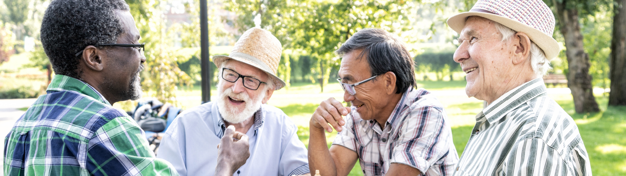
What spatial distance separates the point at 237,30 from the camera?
40.9 ft

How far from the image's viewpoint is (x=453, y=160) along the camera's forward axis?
2264mm

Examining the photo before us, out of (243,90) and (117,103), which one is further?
(117,103)

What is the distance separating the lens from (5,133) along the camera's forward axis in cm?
923

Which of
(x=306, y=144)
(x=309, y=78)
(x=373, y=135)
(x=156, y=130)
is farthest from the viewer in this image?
(x=309, y=78)

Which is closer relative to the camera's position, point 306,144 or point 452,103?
point 306,144

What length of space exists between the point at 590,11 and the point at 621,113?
352 cm

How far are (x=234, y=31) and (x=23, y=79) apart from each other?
43.7ft

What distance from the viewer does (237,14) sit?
39.3 feet

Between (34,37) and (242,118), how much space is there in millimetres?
25869

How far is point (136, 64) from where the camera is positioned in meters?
1.53

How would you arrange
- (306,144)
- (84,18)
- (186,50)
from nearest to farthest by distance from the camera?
(84,18) → (306,144) → (186,50)

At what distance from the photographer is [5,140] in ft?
4.58

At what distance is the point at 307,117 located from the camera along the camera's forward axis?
1073cm

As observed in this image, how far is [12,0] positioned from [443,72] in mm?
30891

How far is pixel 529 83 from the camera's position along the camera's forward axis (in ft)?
4.81

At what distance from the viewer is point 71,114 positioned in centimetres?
123

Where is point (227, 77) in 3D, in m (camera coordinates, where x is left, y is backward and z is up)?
(0.58, -2.64, 0.07)

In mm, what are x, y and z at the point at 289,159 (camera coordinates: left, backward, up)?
(159, -2562, -475)

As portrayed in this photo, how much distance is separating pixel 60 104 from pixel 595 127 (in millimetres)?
9935

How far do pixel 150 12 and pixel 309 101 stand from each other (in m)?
8.12

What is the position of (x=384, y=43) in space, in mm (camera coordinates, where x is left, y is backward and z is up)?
(-419, -2270, 263)

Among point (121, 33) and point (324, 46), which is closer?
point (121, 33)
